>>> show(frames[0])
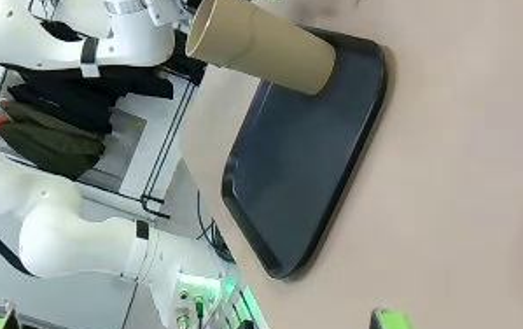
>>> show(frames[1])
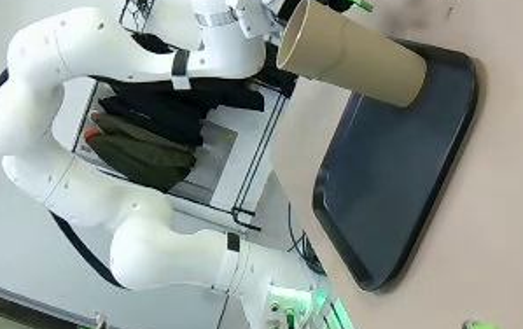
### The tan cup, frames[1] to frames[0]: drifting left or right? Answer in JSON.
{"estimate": "left"}

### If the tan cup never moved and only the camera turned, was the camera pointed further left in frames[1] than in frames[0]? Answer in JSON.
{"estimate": "yes"}

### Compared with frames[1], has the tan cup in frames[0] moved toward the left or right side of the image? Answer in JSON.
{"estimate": "left"}

